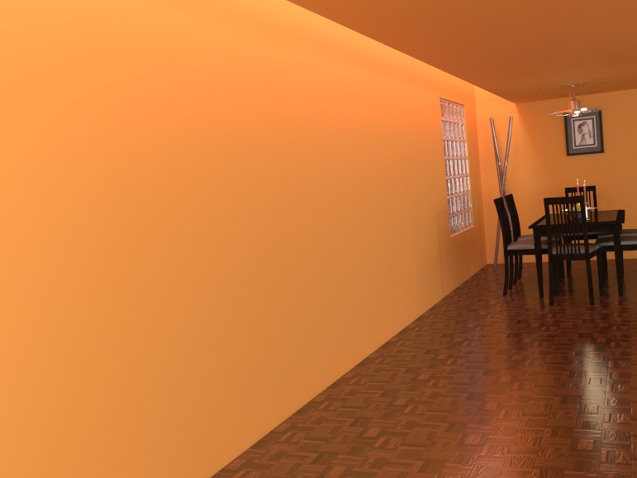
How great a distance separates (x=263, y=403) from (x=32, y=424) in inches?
52.5

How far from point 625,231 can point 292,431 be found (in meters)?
4.20

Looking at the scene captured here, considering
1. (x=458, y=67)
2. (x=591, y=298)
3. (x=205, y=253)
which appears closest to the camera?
(x=205, y=253)

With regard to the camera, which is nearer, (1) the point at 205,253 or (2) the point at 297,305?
(1) the point at 205,253

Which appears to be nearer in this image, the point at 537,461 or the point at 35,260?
the point at 35,260

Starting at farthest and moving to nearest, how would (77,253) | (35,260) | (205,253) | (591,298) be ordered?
(591,298), (205,253), (77,253), (35,260)

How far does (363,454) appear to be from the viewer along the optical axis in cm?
285

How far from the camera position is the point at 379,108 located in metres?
4.88

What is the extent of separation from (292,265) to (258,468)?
3.39 feet

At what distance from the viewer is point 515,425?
302 centimetres

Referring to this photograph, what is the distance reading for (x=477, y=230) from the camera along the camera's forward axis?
25.3 feet

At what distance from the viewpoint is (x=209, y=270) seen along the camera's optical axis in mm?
2818

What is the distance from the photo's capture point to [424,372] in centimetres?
394

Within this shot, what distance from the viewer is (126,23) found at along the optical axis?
2.42 metres

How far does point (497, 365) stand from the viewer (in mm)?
3937

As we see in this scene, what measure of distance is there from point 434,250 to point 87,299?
13.7 feet

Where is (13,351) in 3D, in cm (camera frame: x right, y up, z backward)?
(-80, -29, -192)

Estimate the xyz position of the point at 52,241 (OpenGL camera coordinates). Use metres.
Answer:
(-0.75, -0.01, -2.06)

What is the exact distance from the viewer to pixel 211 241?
2.84 m

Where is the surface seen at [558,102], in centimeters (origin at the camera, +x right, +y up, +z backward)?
(251, 142, -766)

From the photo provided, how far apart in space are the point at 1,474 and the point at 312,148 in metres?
2.35

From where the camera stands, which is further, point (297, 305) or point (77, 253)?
point (297, 305)

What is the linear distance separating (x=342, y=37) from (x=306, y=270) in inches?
58.9
